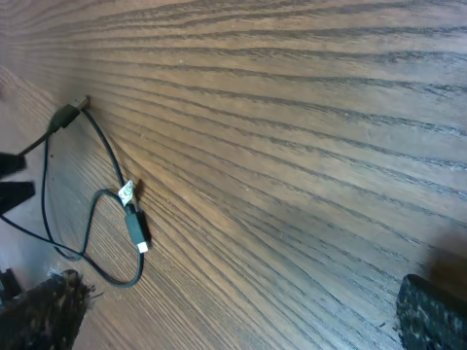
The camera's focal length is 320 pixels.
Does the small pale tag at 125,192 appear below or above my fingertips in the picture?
above
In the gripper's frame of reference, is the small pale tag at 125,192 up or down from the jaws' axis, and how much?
down: 3.0 cm
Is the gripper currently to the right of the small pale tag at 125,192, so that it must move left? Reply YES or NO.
YES
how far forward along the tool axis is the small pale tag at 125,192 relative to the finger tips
11.7 cm
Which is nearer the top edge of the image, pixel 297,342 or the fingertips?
the fingertips
